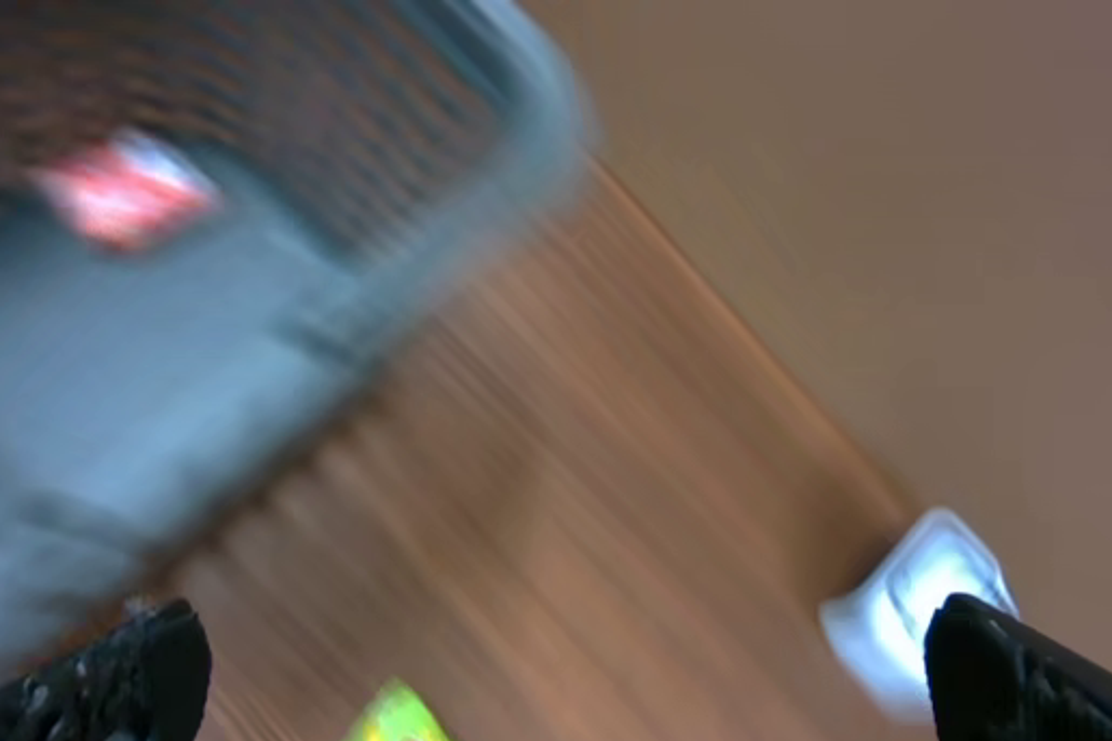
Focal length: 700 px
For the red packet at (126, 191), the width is 87 millimetres.
